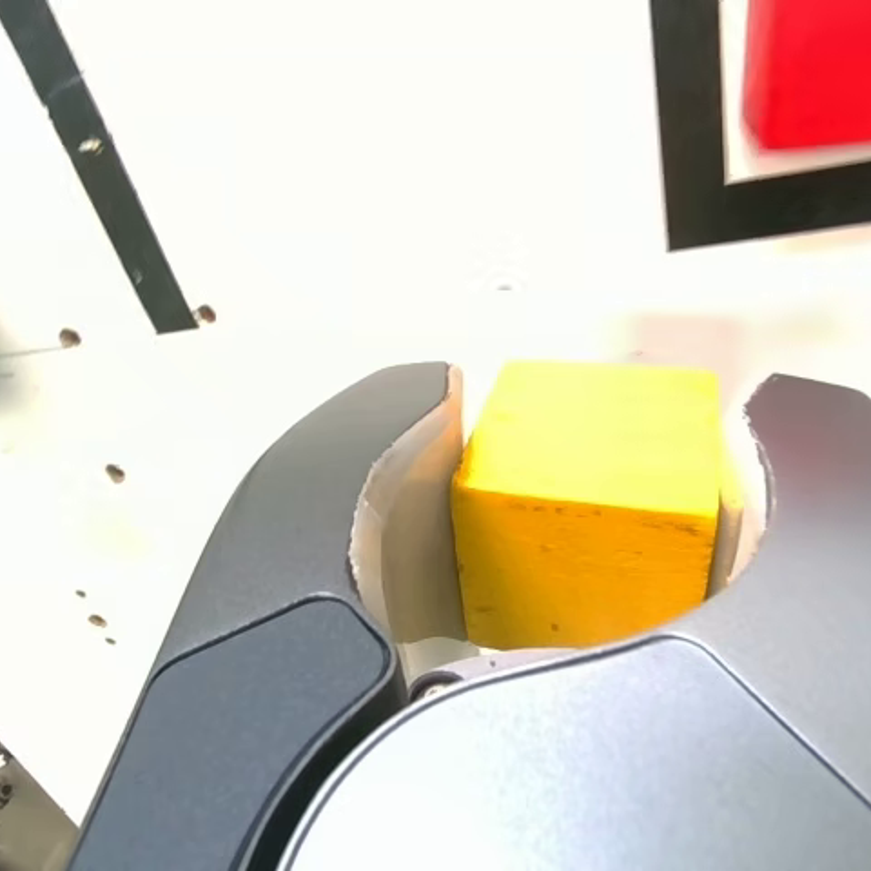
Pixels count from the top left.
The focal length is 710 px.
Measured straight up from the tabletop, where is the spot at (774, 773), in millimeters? It's 187 millimeters up.
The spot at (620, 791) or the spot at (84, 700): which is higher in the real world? It's the spot at (620, 791).
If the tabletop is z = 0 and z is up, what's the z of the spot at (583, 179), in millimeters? It's 0 millimeters up.
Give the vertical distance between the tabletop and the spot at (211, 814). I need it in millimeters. Its height is 194 millimeters.
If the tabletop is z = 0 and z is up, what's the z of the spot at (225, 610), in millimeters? Its height is 174 millimeters.
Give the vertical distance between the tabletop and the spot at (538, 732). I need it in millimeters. Its height is 185 millimeters.
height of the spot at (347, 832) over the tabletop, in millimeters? Its height is 195 millimeters.
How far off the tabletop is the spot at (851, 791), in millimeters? It's 187 millimeters up.
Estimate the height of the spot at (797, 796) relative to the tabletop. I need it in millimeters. Its height is 188 millimeters.
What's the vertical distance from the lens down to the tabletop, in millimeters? It's 219 millimeters up.
